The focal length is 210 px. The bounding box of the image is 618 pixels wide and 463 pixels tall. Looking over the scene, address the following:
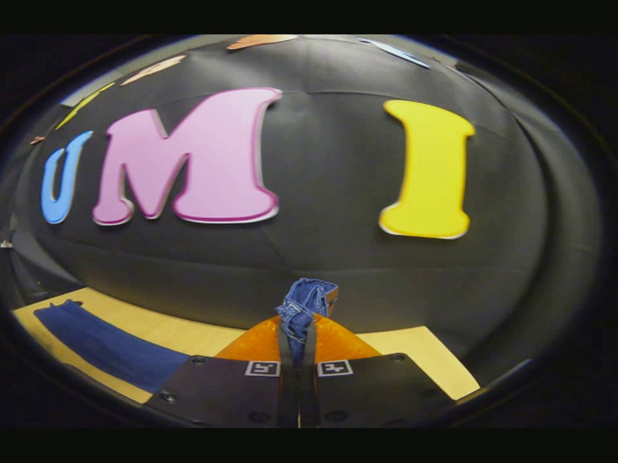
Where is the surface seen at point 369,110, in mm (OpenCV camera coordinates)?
(111, -242, 292)

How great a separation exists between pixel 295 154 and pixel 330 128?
0.262 ft

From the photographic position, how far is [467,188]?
33.5 centimetres

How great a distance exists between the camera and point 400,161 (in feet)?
1.075

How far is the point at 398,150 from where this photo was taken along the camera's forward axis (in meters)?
0.320

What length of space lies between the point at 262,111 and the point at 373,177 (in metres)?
0.235

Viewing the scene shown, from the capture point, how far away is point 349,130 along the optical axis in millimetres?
309

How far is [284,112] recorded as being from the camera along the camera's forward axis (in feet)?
0.976

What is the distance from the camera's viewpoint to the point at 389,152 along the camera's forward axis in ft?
1.060

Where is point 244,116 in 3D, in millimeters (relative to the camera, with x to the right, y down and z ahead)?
(-109, -231, 296)

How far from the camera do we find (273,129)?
0.310 m

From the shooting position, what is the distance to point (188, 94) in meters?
0.267

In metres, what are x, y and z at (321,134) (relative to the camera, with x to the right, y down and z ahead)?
(0.024, -0.188, 0.313)

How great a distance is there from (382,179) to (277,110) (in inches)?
9.11

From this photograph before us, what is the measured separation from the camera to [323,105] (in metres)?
0.291

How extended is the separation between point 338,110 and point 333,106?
1.2 cm
